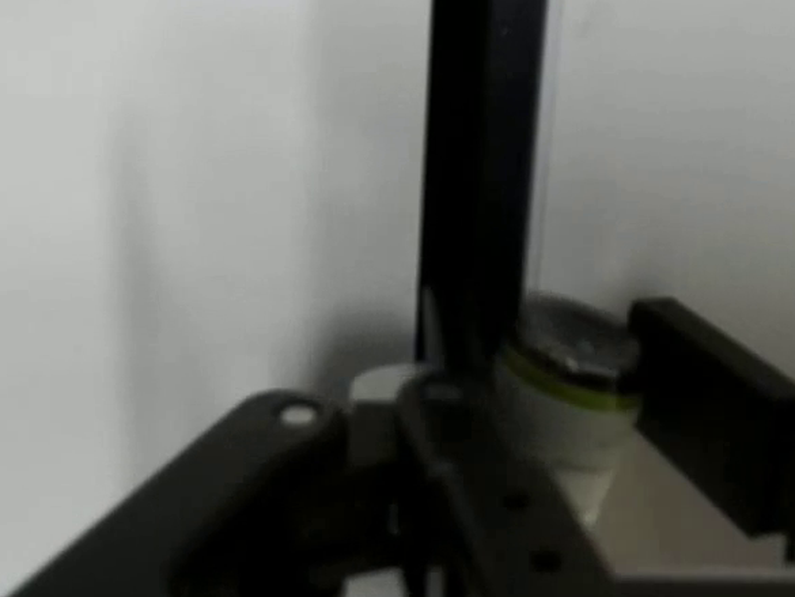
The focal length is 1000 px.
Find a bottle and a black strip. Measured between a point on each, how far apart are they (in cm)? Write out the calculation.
Bottle: at (583, 434), depth ≈ 14.8 cm
Black strip: at (484, 84), depth ≈ 15.4 cm
Offset across the image ≈ 5.5 cm
Depth offset = 15.4 - 14.8 = 0.6 cm
Total distance = sqrt(offset across the image^2 + depth offset^2) = sqrt(5.5^2 + 0.6^2) = 5.5 cm
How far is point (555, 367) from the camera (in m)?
0.148
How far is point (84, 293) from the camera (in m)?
0.182
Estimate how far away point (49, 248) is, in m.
0.180
